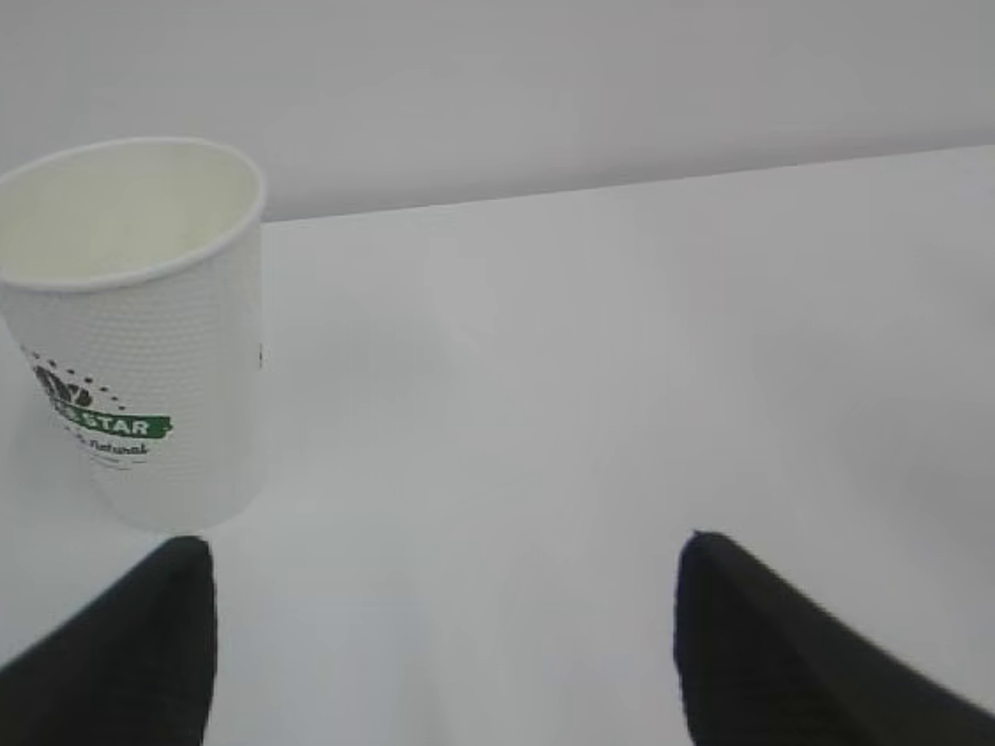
Operator: The paper cup: how wide (centimeters)?
Robot: Just about 7 centimetres.
